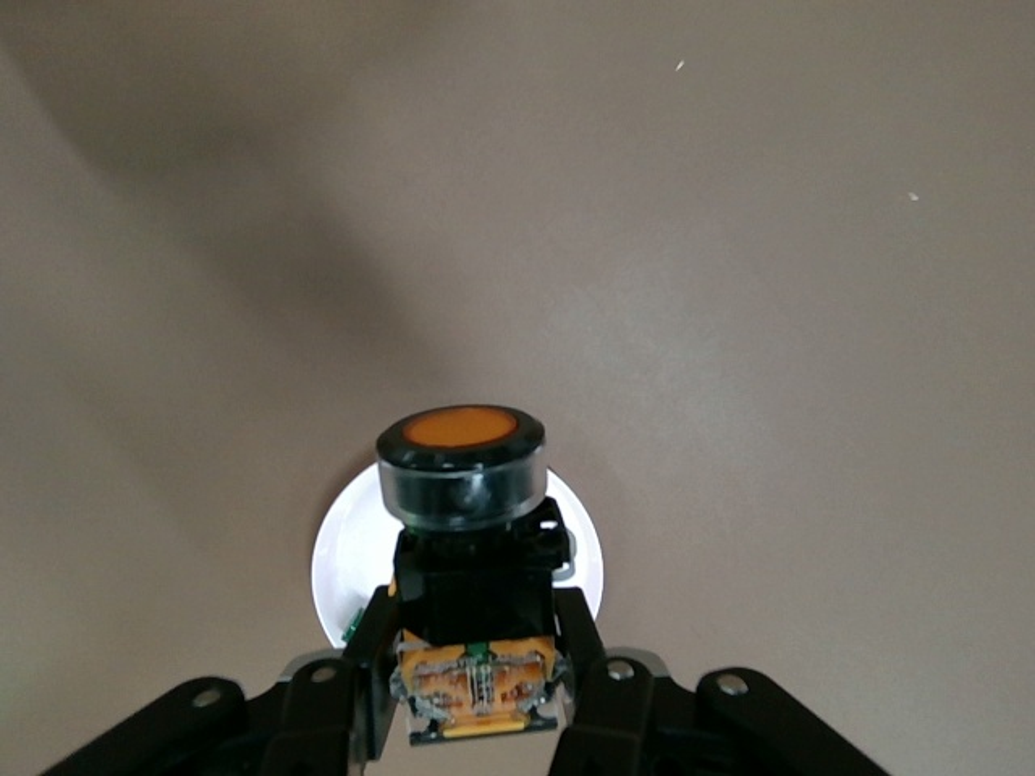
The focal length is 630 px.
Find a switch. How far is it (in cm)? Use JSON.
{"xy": [460, 459], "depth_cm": 12.3}
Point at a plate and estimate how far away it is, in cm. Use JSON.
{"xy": [340, 558], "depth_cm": 40.1}
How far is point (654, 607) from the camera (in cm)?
42.4
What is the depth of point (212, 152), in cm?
36.1
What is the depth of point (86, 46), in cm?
34.8
